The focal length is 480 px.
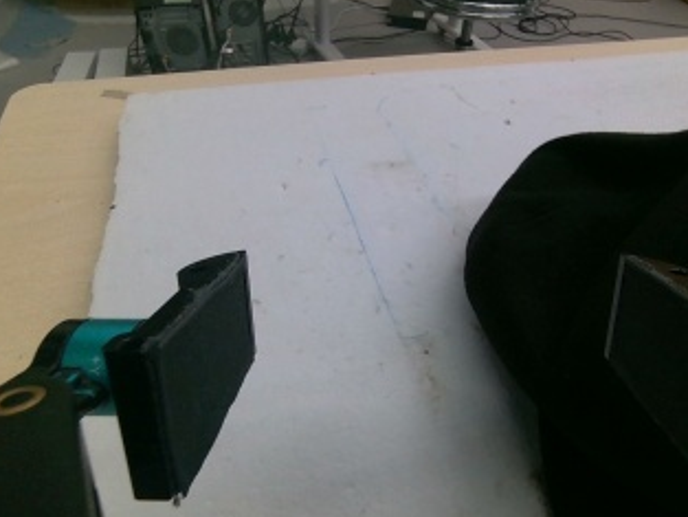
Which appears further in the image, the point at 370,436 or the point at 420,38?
the point at 420,38

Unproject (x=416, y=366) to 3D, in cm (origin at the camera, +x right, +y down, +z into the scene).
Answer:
(3.3, 4.8, 21.2)

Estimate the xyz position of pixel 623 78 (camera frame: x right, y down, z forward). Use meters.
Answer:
(0.254, -0.164, 0.410)

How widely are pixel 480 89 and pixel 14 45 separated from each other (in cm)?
210.2

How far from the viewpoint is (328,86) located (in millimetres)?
388

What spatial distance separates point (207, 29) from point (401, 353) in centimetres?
139.6

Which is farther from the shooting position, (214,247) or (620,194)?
(214,247)

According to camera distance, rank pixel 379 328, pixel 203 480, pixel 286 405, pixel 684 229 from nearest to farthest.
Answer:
pixel 684 229
pixel 203 480
pixel 286 405
pixel 379 328

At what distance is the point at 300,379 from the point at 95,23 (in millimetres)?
2306

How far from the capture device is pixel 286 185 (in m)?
0.300

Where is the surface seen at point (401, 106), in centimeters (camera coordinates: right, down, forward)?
(4.5, -11.8, 36.8)

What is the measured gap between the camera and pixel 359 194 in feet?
0.966

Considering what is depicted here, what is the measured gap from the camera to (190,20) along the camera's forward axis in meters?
1.285

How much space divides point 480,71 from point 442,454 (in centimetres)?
34.2

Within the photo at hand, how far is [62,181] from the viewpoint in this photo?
1.037 ft

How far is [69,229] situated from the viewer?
0.285 m

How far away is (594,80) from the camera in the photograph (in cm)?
40.6

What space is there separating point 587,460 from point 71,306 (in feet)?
0.785

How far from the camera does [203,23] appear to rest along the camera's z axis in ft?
4.310

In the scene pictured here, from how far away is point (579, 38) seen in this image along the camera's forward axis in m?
2.009

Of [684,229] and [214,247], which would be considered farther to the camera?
[214,247]

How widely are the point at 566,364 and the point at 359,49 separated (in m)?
1.899

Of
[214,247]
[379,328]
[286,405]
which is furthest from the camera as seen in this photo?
[214,247]
